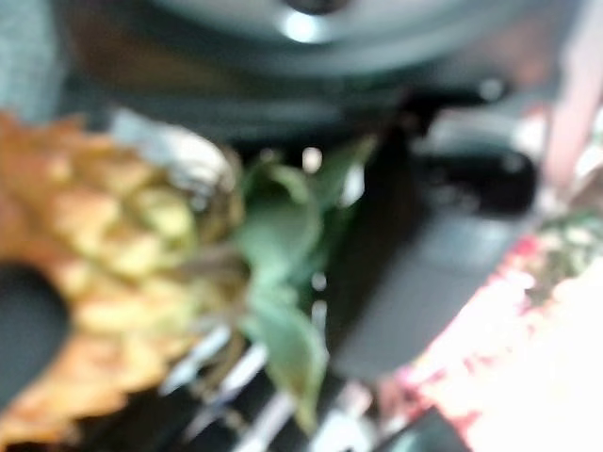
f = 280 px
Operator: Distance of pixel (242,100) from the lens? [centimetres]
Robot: ~6.6 cm
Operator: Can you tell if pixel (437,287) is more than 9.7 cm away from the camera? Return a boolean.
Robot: false
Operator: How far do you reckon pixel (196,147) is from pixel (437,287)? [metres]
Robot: ~0.240 m
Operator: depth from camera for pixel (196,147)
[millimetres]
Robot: ~249 mm
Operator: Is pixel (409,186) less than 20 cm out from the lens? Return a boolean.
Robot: true
